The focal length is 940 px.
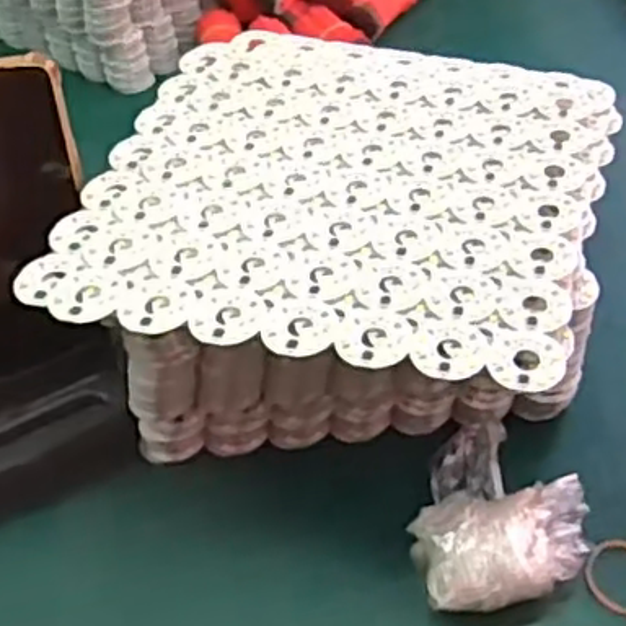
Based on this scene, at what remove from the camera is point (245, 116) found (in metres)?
0.500

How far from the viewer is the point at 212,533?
18.02 inches

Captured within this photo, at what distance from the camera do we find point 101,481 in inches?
19.06

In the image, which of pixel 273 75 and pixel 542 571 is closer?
pixel 542 571

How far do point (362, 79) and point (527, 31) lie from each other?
289 mm

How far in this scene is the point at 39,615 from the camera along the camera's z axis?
0.437 metres

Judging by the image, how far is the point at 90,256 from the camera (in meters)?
0.432

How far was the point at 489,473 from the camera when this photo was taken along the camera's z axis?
1.470 ft

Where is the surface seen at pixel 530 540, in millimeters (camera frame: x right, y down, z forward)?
(93, 95, 406)

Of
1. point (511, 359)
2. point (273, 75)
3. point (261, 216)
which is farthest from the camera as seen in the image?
point (273, 75)

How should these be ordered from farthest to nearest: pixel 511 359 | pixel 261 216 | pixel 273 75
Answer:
pixel 273 75 > pixel 261 216 > pixel 511 359

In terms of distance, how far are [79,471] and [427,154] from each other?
227 millimetres

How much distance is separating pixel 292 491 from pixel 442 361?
13.2 cm

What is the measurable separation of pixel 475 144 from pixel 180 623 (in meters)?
0.257

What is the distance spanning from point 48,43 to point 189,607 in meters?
0.486

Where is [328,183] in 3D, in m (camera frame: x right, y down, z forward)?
(0.008, -0.064, 0.457)

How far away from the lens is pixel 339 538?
17.84 inches

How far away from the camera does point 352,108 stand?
19.67 inches

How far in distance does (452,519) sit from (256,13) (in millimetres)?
466

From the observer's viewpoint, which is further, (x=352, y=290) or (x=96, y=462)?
(x=96, y=462)

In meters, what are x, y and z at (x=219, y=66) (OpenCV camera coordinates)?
(-0.053, -0.142, 0.537)

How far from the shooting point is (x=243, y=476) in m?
0.478
